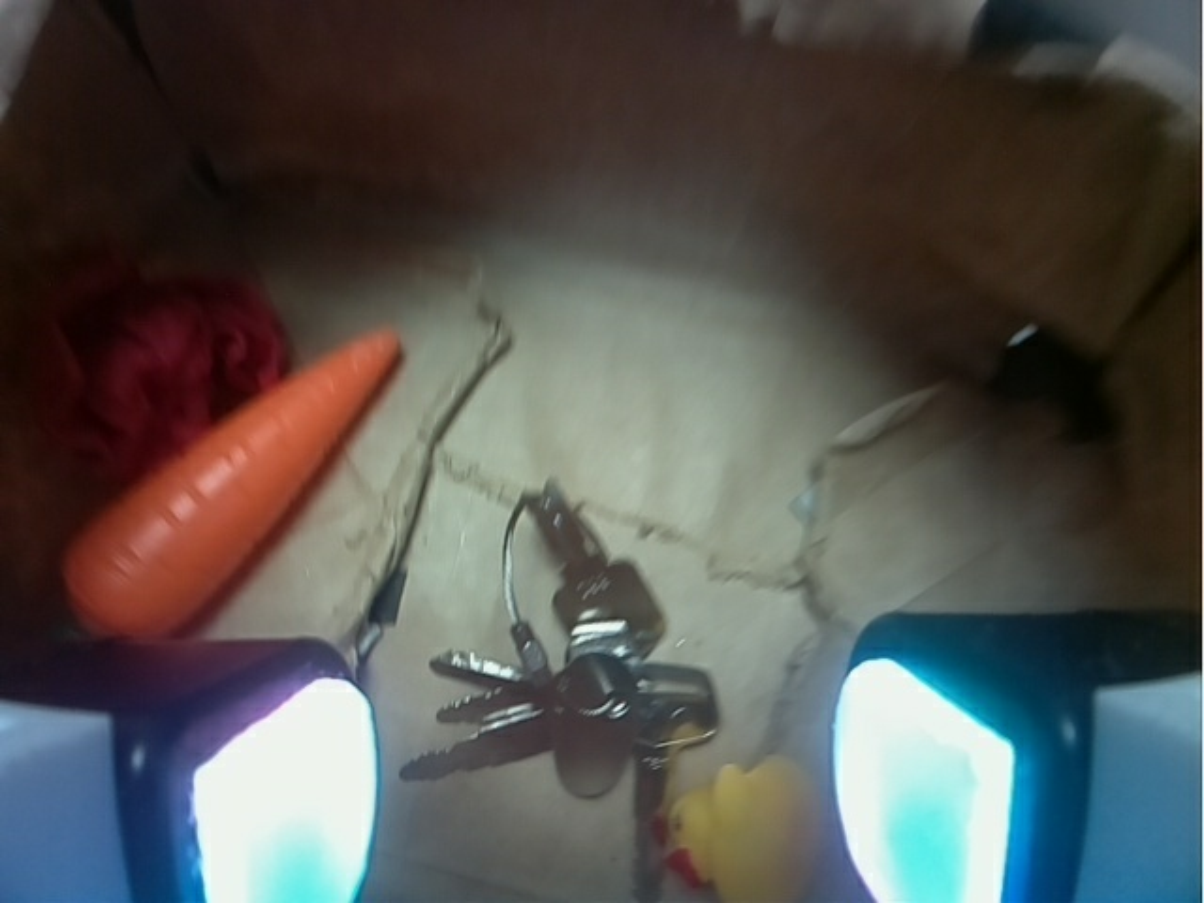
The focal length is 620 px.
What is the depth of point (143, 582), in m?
0.126
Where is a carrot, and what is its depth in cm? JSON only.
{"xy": [226, 501], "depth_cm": 13.6}
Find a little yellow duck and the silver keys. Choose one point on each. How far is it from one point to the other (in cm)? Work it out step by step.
Little yellow duck: pixel (745, 836), depth ≈ 12.5 cm
Silver keys: pixel (574, 689), depth ≈ 14.4 cm
Gap in the image plane ≈ 4.3 cm
Depth gap = 14.4 − 12.5 = 1.9 cm
Straight-line distance = √(gap in the image plane² + depth gap²) = √(4.3² + 1.9²) = 4.7 cm
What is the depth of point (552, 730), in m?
0.144
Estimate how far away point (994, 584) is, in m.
0.154
